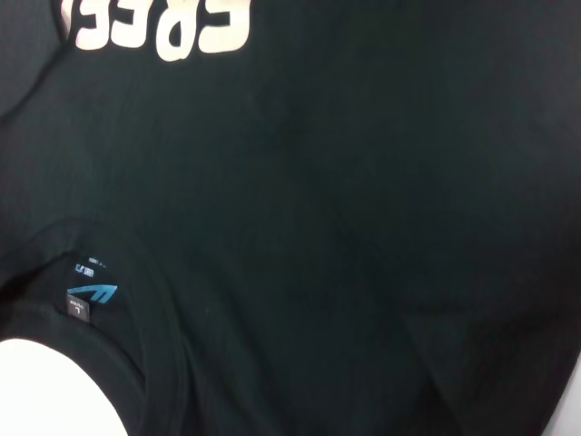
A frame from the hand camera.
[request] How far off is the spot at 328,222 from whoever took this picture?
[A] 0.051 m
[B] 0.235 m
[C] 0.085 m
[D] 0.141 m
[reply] B
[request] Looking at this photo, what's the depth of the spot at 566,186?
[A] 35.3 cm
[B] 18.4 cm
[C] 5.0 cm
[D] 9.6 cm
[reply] B
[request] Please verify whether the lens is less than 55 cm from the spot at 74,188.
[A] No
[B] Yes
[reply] B
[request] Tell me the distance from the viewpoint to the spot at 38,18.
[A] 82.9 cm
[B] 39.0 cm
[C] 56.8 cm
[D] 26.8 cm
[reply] B
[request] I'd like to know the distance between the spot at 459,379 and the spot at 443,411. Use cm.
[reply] 1.4 cm
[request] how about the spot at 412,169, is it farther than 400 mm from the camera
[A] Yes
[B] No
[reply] B
